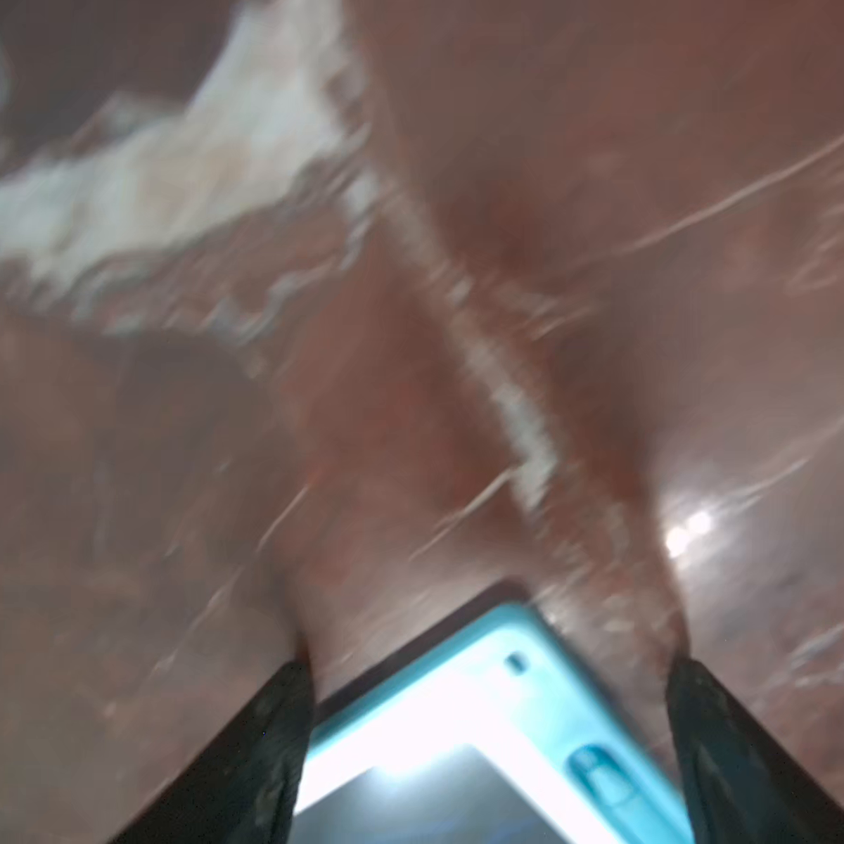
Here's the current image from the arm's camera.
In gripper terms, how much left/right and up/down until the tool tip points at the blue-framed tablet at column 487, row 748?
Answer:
0.1 centimeters to the left, then 1.3 centimeters down.
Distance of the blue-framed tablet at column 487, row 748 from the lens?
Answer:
9.8 centimeters.
